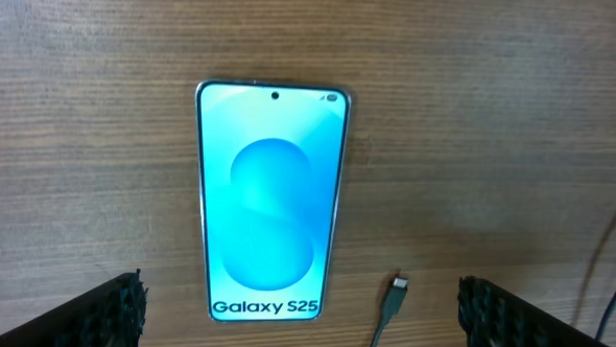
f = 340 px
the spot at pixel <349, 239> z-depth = 0.20 m
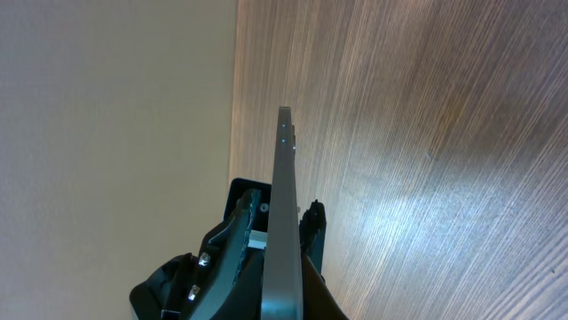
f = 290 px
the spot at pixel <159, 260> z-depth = 0.63 m
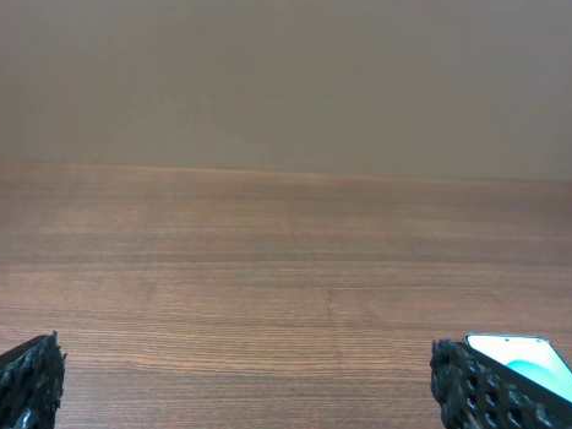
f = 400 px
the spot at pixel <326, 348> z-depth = 0.32 m
